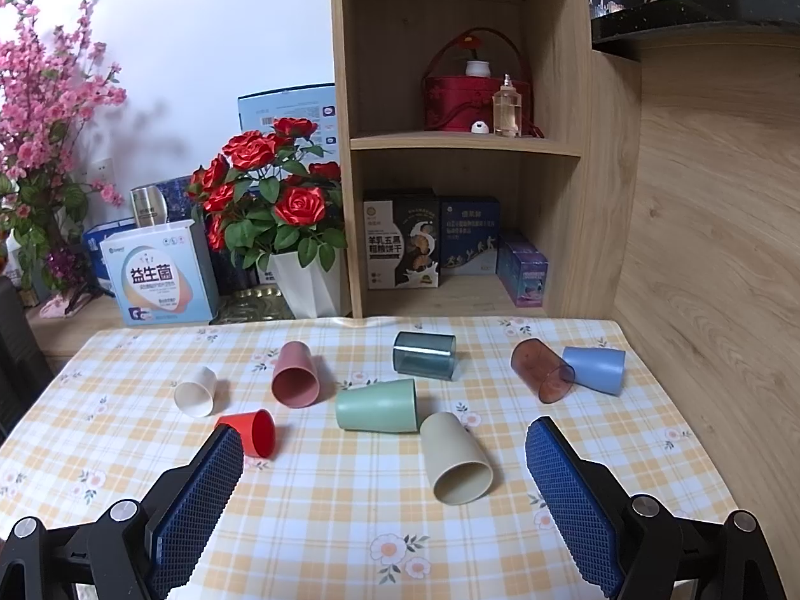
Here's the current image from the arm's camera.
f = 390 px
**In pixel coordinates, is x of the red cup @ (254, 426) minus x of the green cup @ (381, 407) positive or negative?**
negative

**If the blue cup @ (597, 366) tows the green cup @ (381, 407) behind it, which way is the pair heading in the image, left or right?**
right

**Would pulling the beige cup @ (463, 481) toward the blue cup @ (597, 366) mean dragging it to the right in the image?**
yes

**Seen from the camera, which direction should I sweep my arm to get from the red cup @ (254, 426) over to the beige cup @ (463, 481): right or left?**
right

